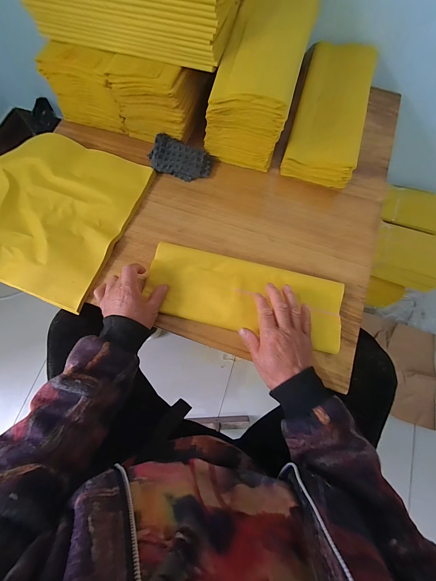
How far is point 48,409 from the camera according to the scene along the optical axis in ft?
0.91

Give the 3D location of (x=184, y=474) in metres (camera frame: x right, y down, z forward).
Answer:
(-0.036, 0.195, 0.266)

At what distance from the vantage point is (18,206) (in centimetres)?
44.4

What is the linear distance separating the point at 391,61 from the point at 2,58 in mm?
1396

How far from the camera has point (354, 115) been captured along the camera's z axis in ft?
1.46

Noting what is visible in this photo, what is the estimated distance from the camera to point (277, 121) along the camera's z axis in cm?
38.3

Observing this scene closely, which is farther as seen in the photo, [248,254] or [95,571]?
[248,254]

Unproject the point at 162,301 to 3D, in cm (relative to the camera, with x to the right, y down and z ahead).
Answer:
(-9.0, 1.8, 40.4)

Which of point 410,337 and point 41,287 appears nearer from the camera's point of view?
point 41,287

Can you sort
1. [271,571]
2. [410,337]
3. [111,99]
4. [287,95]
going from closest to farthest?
1. [271,571]
2. [287,95]
3. [111,99]
4. [410,337]

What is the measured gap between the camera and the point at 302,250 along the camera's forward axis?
1.458 feet

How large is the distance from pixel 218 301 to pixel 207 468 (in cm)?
21.9

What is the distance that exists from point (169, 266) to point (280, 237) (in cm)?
20.3

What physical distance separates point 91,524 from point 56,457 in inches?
4.73

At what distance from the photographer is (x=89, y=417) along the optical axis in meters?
0.29

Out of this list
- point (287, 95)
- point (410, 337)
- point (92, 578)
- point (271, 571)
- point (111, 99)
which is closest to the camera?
point (92, 578)

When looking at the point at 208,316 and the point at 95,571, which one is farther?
the point at 208,316

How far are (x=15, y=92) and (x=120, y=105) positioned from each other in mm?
886

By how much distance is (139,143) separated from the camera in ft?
1.77

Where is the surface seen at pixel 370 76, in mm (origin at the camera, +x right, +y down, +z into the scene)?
(277, -390, 457)

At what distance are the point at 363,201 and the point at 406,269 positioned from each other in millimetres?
329

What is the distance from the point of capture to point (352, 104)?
17.55 inches

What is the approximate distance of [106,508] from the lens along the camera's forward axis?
194mm
